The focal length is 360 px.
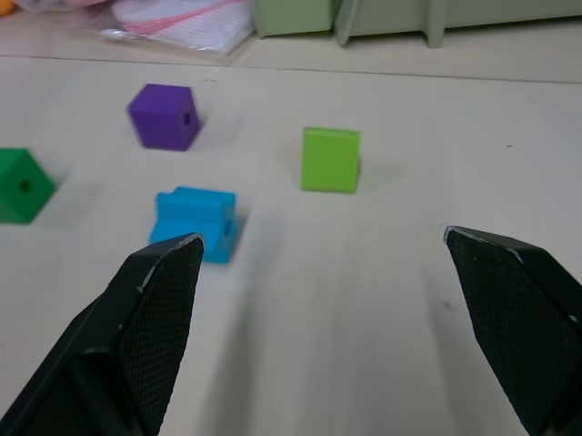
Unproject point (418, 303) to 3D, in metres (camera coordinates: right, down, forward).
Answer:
(0.051, 0.035, 0.141)

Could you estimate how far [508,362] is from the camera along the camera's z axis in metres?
0.075

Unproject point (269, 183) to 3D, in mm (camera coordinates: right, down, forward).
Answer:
(-12, -17, 193)

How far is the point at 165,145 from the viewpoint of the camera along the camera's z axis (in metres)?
0.216

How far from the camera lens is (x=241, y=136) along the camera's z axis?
0.734 feet

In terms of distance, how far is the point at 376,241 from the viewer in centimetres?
16.3

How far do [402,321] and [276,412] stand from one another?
0.057m

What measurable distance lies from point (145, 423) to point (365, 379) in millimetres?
82

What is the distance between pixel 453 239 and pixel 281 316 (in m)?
0.073

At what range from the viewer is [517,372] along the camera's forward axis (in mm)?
72

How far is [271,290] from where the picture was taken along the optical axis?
0.491 feet

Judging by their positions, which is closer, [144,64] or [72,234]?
[72,234]

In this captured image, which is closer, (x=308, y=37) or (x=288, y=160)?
(x=288, y=160)

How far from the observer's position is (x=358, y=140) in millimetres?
177

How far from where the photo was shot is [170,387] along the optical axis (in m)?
0.074

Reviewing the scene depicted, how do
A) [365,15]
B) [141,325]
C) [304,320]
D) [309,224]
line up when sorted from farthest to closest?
[365,15] > [309,224] > [304,320] > [141,325]

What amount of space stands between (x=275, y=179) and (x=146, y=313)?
5.41 inches

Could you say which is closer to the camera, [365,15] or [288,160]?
[288,160]

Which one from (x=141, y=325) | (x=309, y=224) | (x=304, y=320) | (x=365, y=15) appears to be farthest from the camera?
(x=365, y=15)

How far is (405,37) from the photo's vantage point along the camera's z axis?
0.311 m

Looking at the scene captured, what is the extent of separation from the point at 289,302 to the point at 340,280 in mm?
24

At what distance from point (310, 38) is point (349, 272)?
0.250 m

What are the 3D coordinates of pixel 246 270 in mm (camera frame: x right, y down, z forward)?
(-20, 24, 157)
